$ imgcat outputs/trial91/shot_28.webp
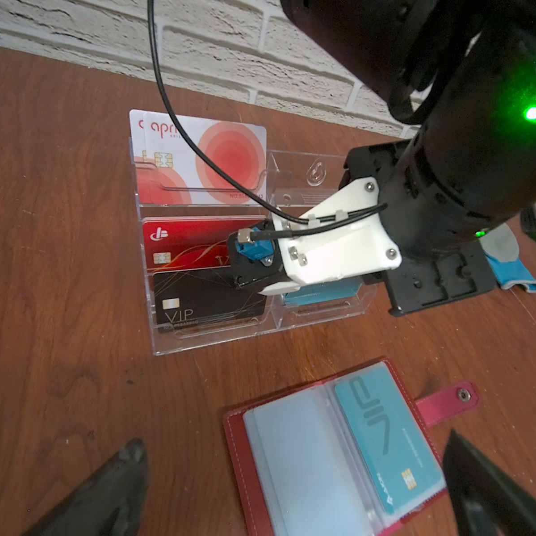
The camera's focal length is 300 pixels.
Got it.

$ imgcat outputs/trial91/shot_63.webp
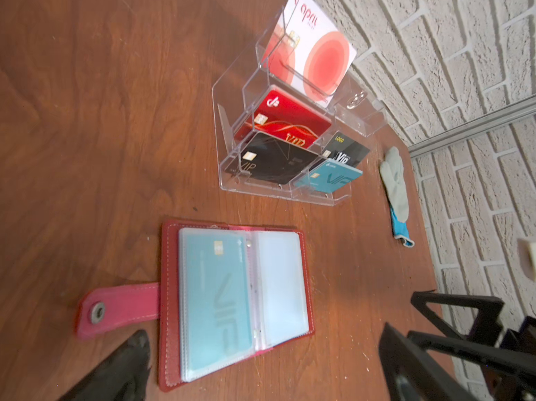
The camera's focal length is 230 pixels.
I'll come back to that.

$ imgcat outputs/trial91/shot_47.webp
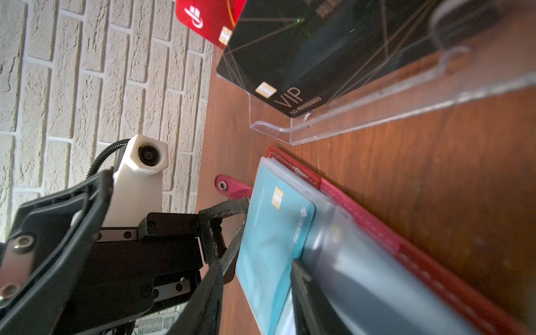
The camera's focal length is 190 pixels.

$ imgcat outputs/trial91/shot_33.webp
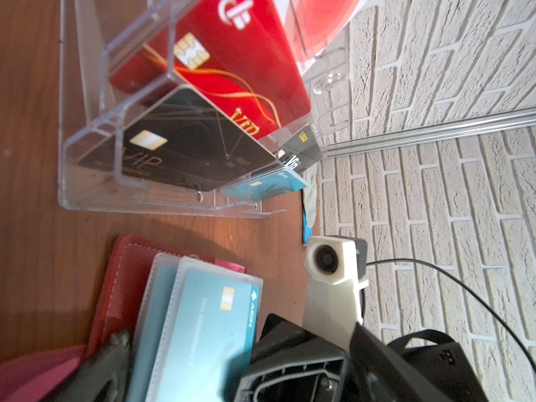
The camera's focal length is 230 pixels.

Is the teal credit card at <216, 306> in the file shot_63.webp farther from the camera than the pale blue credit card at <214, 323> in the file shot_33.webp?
yes
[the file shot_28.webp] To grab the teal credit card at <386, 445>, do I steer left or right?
right
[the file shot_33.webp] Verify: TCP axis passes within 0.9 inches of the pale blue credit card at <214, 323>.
yes
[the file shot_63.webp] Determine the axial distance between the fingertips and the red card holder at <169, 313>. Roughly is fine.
around 2 inches
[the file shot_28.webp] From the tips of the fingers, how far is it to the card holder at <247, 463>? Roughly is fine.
around 5 inches
